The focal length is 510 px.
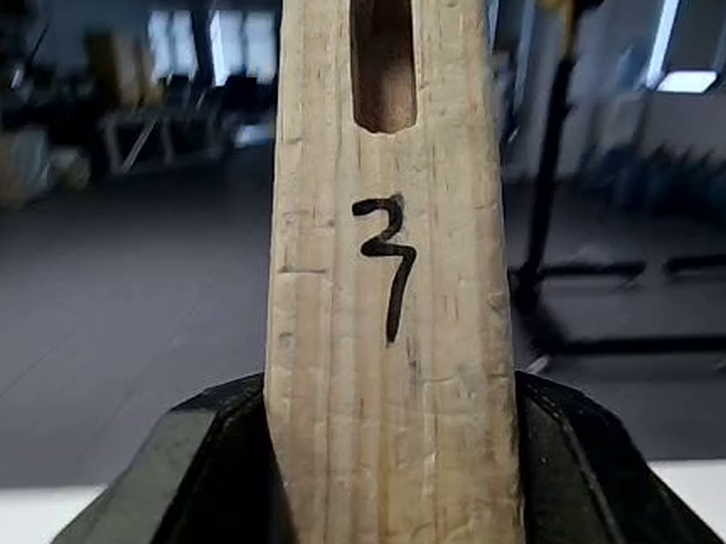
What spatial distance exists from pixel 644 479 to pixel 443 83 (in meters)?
0.074

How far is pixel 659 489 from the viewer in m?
0.055

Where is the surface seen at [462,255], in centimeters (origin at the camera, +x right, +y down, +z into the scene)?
(1.7, -0.3, 8.5)

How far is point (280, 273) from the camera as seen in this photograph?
0.089m

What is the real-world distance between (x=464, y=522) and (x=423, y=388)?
0.82 inches

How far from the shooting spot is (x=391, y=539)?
7.0 cm

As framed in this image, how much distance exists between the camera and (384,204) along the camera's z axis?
9.1 cm

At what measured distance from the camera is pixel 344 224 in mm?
90

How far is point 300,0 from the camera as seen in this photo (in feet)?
0.354

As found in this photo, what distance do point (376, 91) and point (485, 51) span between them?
2.2 cm

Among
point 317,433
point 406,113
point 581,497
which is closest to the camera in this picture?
point 581,497

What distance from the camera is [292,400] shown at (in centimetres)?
8.0

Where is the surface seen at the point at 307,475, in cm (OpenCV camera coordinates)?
(-0.9, 3.1, 7.5)

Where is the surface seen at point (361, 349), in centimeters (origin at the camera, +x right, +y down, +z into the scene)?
(0.0, 1.3, 8.2)

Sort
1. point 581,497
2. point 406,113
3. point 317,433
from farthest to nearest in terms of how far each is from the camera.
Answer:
1. point 406,113
2. point 317,433
3. point 581,497

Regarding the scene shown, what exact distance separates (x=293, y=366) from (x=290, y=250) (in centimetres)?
2.1

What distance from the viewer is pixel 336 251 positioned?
8.9 centimetres

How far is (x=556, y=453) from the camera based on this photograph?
0.065 meters

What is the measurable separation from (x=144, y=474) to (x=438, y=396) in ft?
0.137

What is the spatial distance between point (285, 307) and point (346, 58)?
4.9 centimetres

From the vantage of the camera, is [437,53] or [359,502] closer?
[359,502]

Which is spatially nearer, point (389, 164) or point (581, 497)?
point (581, 497)

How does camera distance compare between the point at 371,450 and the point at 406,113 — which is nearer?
the point at 371,450
